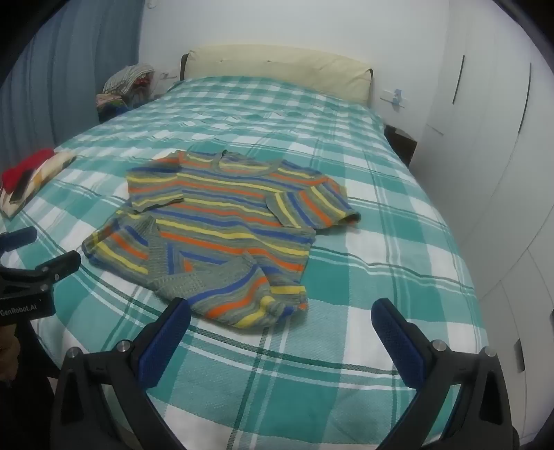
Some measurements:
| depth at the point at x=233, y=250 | 290 millimeters |
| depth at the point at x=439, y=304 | 258 millimeters |
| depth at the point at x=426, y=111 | 1296 millimeters |
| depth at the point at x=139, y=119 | 848 millimeters |
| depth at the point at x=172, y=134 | 632 millimeters |
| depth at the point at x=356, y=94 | 1267 millimeters |
